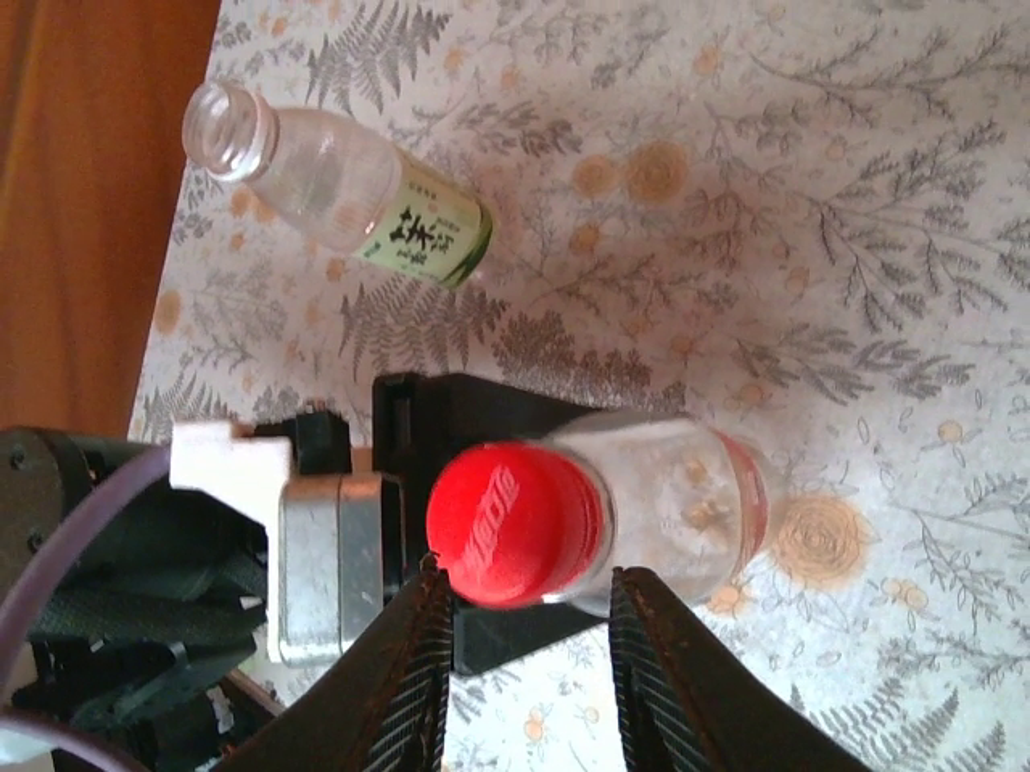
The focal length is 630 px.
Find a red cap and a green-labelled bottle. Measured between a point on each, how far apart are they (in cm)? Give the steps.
Red cap: at (515, 525), depth: about 10.9 cm
Green-labelled bottle: at (346, 195), depth: about 30.1 cm
Gap across the image: about 14.4 cm
Depth gap = 30.1 - 10.9 = 19.2 cm
Straight-line distance = sqrt(gap across the image^2 + depth gap^2) = sqrt(14.4^2 + 19.2^2) = 24.0 cm
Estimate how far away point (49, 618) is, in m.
0.167
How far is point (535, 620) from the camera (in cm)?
18.2
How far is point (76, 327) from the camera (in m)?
0.645
